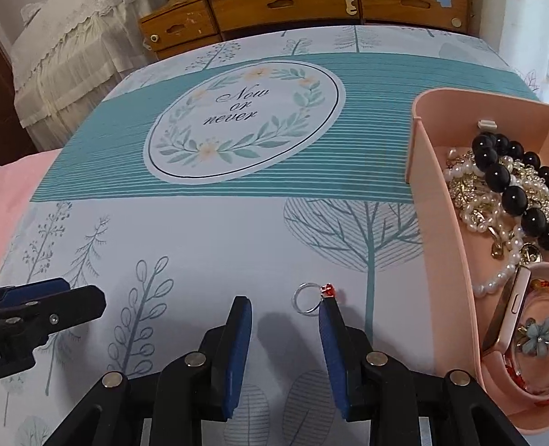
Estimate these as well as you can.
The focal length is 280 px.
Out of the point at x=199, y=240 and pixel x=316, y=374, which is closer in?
pixel x=316, y=374
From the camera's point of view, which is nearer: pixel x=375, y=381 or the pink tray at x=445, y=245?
pixel x=375, y=381
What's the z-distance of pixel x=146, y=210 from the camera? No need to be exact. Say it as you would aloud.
twenty centimetres
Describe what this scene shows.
A black gripper is positioned over a painted surface decorated with pale leaf patterns and a teal band. A small ring-like item with a red part lies near one of the gripper's fingers. On the right is a container holding beads and other jewelry.
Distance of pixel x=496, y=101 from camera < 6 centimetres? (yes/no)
no
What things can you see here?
Black gripper, small ring with a red part, container of jewelry, painted tabletop, wooden drawers, cloth
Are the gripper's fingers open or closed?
Open
